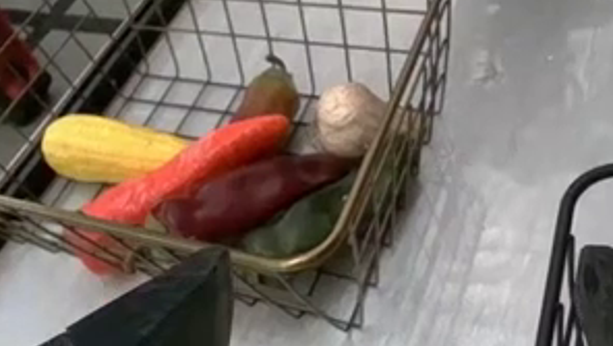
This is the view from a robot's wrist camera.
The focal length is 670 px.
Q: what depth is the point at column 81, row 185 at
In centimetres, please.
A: 46.3
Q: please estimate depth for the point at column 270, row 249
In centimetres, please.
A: 33.5
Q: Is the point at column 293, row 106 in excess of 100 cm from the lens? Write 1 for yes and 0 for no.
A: 0
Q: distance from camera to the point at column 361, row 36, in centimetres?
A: 49.2
